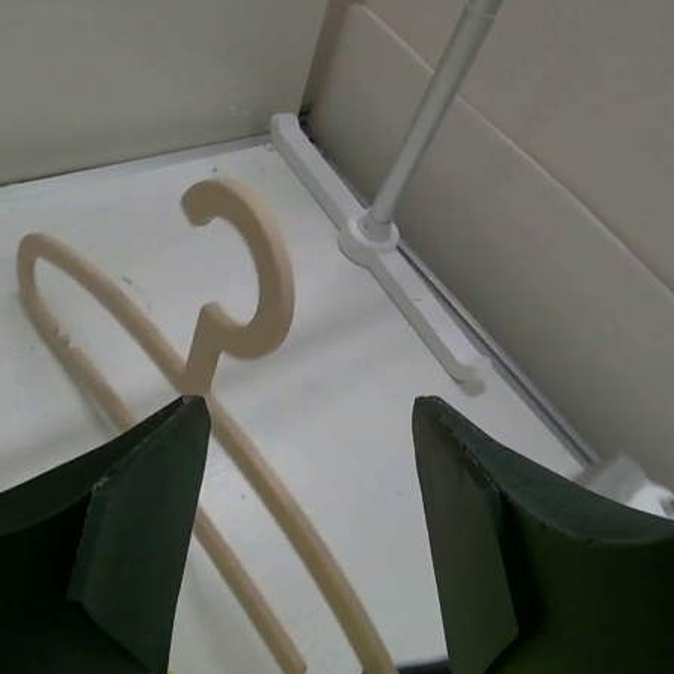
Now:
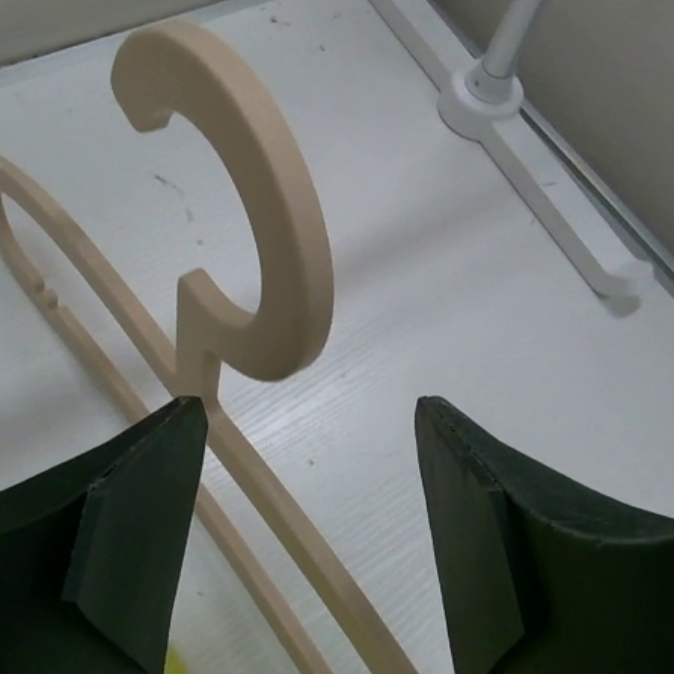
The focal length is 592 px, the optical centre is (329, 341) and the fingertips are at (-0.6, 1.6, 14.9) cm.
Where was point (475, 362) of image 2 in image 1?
[367, 427]
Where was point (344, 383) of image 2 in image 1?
[269, 438]
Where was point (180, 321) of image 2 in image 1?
[196, 336]
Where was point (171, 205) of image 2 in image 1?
[136, 299]
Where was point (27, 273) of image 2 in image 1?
[46, 321]
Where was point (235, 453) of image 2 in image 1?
[238, 442]
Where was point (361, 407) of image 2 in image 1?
[281, 457]
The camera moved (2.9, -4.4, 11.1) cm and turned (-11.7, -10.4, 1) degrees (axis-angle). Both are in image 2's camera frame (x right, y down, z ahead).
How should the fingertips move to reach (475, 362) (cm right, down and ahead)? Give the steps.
In image 1: (367, 427)
Lens distortion: small
With the camera's turn undone = (367, 427) rotated by (11.7, 10.4, -1) degrees = (477, 304)
Parallax in y = 304 - 362 = -58 px
Pixels from centre = 304 - 341 = -37 px
Depth = (focal length * move down - pixels from centre * move ahead) / parallax = (592 * (-4.4) - (-37) * 11.1) / (-58) = (-2604.8 - (-410.7)) / (-58) = -2194.1 / (-58) = 37.8 cm
Right of the camera = (x - centre x) * depth / focal length = (475 - 329) * 37.8 / 592 = 9.3 cm
Down from the camera = (y - centre y) * depth / focal length = (362 - 341) * 37.8 / 592 = 1.3 cm
Offset = (right, down, depth) - fingertips = (9.3, 1.3, 37.8) - (-0.6, 1.6, 14.9) = (9.9, -0.3, 22.9) cm
Between the fingers? no
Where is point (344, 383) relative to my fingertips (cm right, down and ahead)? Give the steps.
In image 1: (269, 438)
Lens distortion: small
With the camera's turn undone = (269, 438) rotated by (11.7, 10.4, -1) degrees = (378, 316)
Parallax in y = 316 - 383 = -67 px
Pixels from centre = 316 - 341 = -25 px
Depth = (focal length * move down - pixels from centre * move ahead) / parallax = (592 * (-4.4) - (-25) * 11.1) / (-67) = (-2604.8 - (-277.5)) / (-67) = -2327.3 / (-67) = 34.7 cm
Right of the camera = (x - centre x) * depth / focal length = (344 - 329) * 34.7 / 592 = 0.9 cm
Down from the camera = (y - centre y) * depth / focal length = (383 - 341) * 34.7 / 592 = 2.5 cm
Offset = (right, down, depth) - fingertips = (0.9, 2.5, 34.7) - (-0.6, 1.6, 14.9) = (1.5, 0.9, 19.8) cm
Between the fingers? no
